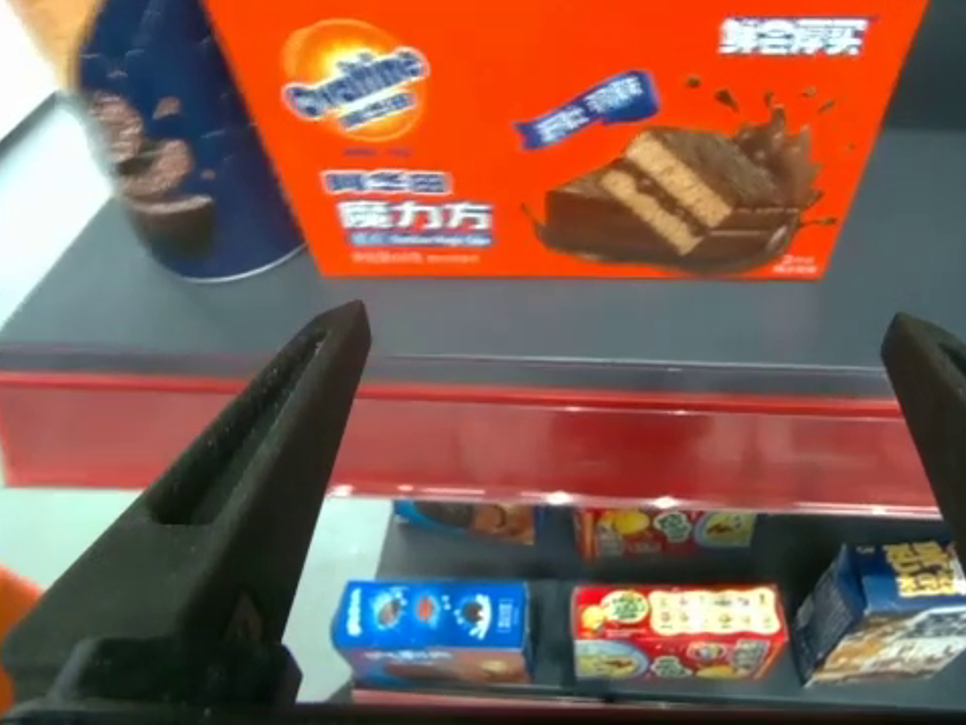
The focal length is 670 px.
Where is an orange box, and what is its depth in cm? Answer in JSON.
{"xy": [594, 136], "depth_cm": 19.2}
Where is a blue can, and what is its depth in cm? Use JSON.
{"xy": [197, 189], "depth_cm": 21.1}
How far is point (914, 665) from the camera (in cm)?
49.3
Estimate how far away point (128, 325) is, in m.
0.224
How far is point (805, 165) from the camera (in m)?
0.196
